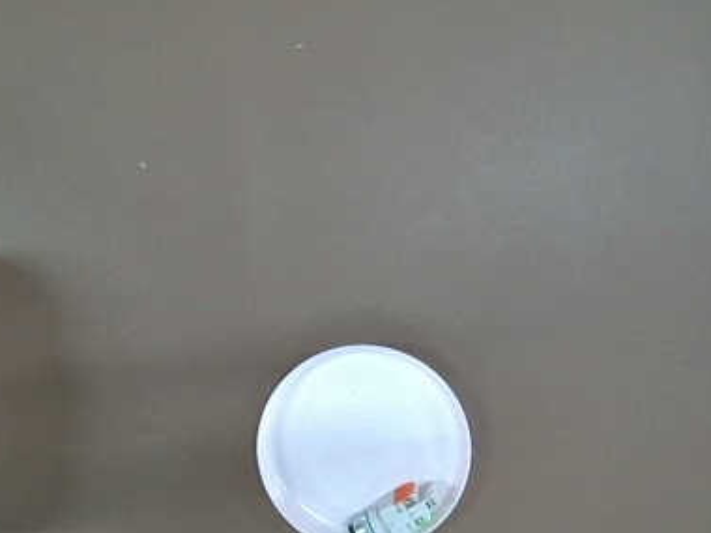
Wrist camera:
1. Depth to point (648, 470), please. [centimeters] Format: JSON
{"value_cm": 60.8}
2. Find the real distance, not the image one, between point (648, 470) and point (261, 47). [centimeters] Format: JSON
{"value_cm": 49.4}
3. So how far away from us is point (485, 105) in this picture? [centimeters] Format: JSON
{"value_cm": 61.5}
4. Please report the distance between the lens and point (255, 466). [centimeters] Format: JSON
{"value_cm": 64.1}
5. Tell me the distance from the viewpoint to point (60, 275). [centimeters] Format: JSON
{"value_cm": 65.2}
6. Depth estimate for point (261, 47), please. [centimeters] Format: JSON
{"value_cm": 63.1}
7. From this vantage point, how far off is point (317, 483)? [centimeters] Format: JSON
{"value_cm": 63.1}
